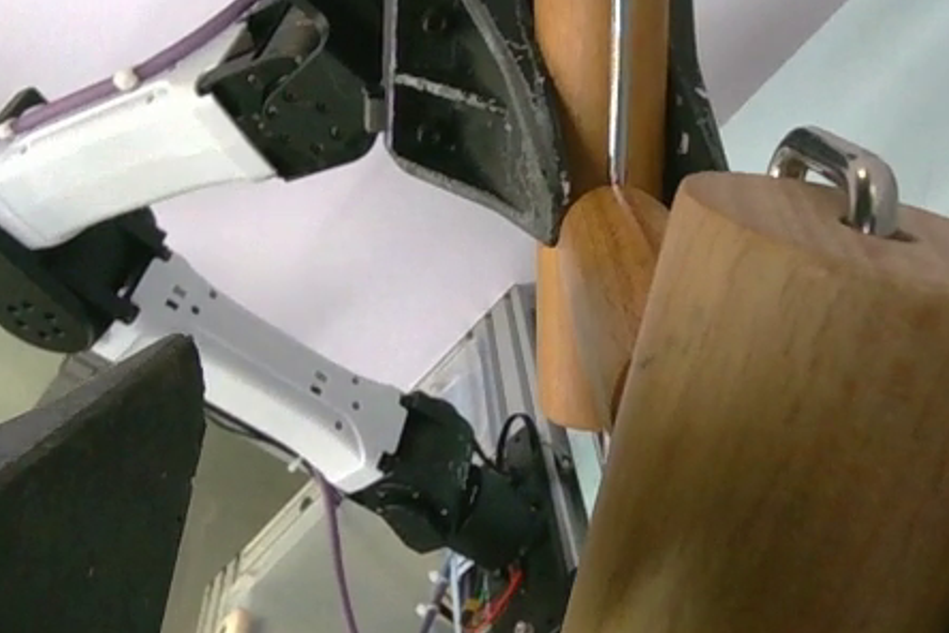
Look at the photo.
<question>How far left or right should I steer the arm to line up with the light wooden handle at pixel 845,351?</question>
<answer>3.1 centimetres to the right</answer>
